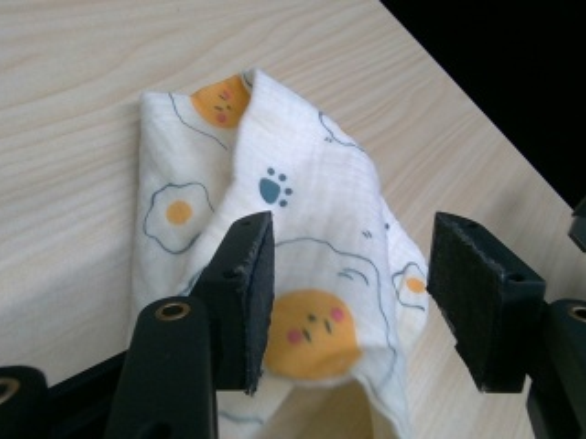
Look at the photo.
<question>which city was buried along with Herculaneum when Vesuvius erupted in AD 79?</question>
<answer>Pompeii was buried along with Herculaneum in that eruption.</answer>
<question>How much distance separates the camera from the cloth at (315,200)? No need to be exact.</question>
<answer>Around 16 cm</answer>
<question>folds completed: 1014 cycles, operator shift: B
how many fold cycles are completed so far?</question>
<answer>1014 fold cycles are completed so far.</answer>
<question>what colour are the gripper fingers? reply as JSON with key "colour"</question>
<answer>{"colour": "black"}</answer>
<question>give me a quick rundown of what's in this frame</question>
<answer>A crumpled, patterned cloth lies on a flat surface, with two gripper fingers open in the foreground. The cloth has egg-like shapes, little faces and a paw print on it. The top right corner, past the surface's edge, is very dark.</answer>
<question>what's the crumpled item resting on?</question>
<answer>The crumpled cloth is resting on a light wood-grain surface.</answer>
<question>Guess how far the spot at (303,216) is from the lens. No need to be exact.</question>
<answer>Around 16 cm</answer>
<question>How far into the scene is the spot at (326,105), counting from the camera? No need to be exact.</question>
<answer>Around 27 cm</answer>
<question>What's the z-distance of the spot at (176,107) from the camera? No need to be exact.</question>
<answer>Around 19 cm</answer>
